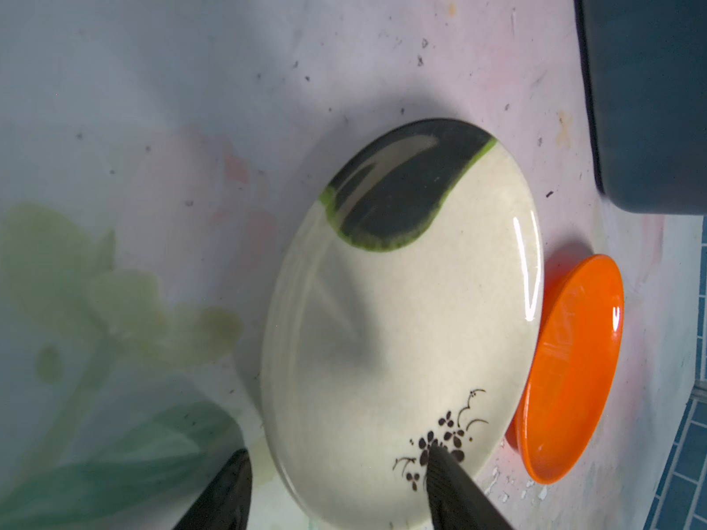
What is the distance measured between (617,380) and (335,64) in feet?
1.35

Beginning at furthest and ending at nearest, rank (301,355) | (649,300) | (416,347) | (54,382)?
(649,300)
(416,347)
(301,355)
(54,382)

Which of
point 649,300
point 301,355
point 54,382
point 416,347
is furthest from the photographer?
point 649,300

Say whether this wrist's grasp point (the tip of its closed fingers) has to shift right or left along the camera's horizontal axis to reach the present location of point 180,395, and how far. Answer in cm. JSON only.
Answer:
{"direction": "left", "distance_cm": 4.2}

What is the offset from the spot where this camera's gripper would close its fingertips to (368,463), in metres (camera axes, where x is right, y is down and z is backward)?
(0.012, 0.016, -0.025)

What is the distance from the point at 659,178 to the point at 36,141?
0.929 ft

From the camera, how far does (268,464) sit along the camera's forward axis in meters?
0.10

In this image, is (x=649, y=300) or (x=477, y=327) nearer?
(x=477, y=327)

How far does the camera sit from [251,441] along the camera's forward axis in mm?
91

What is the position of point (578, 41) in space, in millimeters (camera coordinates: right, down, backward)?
(128, -118, -188)

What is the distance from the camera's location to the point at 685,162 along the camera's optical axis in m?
0.18

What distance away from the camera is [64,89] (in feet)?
0.20

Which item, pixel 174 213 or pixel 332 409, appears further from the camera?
pixel 332 409

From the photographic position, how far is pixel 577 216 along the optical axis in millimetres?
217

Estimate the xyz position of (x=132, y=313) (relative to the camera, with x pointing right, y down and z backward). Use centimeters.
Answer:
(-5.5, 1.1, -7.1)

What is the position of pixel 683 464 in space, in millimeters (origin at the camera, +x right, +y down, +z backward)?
(733, 413, -665)

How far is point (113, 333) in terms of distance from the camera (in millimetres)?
68

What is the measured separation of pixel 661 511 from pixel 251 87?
1.03 meters

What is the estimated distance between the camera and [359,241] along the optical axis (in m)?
0.10

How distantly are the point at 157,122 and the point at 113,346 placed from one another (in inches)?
2.04

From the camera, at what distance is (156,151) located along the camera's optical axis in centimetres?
7.2

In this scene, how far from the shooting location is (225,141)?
81 mm

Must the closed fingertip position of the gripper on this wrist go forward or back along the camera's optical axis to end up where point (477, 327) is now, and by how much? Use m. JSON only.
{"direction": "forward", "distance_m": 0.056}

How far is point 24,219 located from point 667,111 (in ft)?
0.88

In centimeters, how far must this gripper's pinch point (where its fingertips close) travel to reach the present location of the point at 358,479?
3.1

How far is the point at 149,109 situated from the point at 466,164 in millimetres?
104

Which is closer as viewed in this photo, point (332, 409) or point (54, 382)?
point (54, 382)
